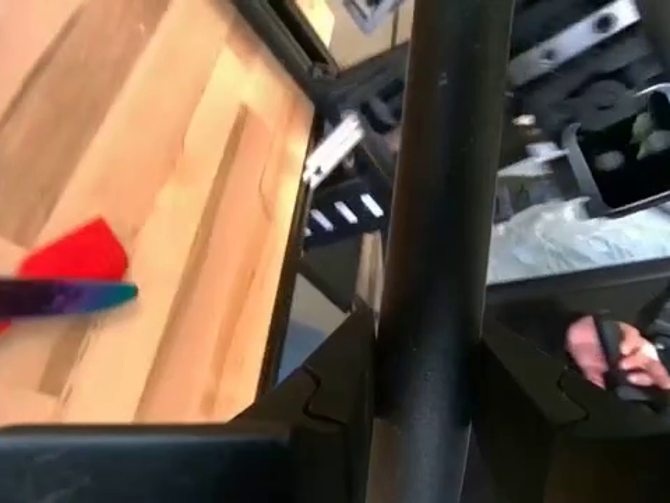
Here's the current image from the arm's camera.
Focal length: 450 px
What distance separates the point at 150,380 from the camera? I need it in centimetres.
28.5 centimetres.
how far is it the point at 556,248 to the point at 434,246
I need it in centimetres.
219.0 centimetres.
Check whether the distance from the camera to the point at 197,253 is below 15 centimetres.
No.
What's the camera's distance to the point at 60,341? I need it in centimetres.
24.8 centimetres.
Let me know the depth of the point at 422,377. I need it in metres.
0.085 metres.
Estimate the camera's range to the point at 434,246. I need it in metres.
0.085 metres.
